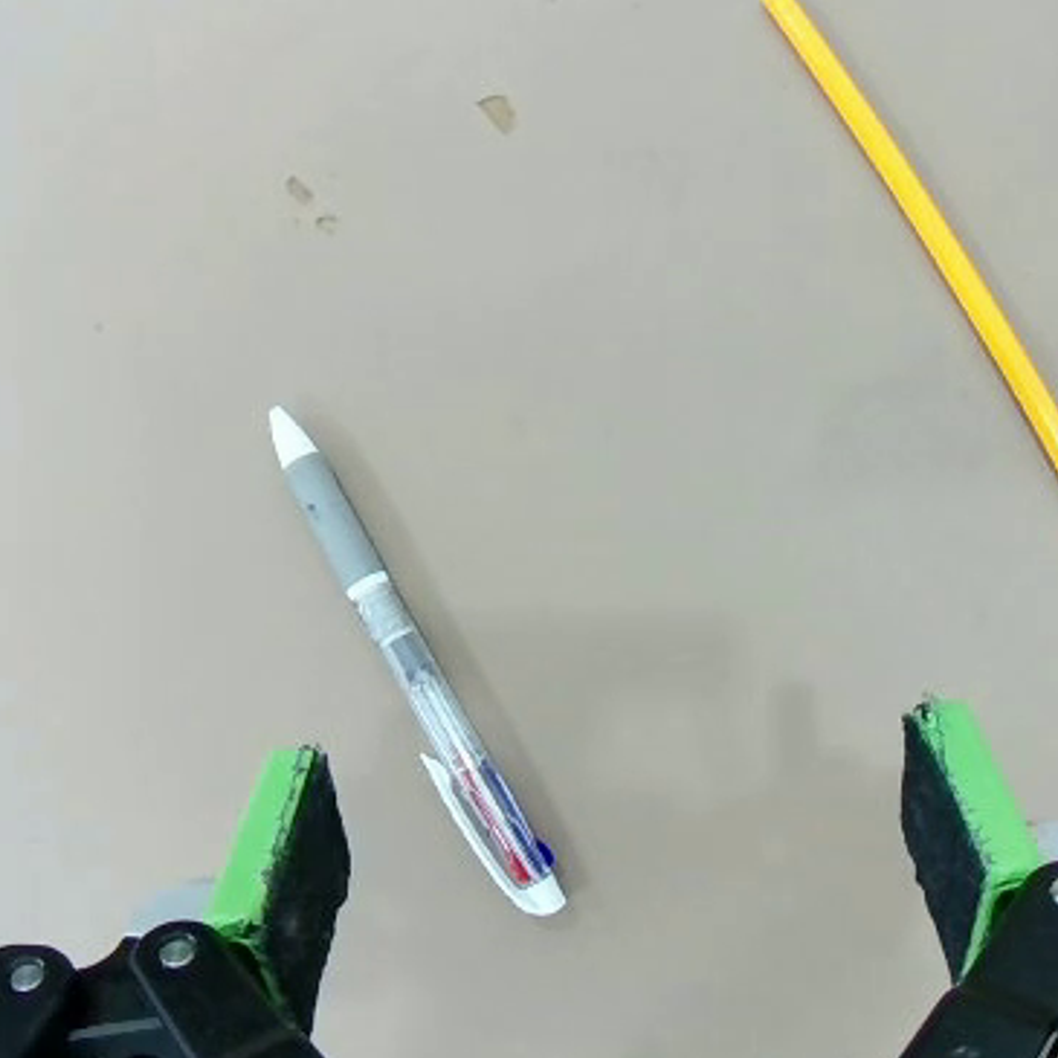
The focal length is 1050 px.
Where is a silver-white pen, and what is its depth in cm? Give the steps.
Position in the image: (415, 662)
Edge pixels: (270, 430), (546, 913)
Apparent size = sqrt((546 - 270)^2 + (913 - 430)^2) = 556 px
Physical size ≈ 13.9 cm
Distance = focal length * physical size / apparent size = 1050 * 13.9 / 556 = 26.2 cm
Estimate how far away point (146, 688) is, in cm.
26.9
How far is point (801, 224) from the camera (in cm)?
25.3
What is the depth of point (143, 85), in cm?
29.1
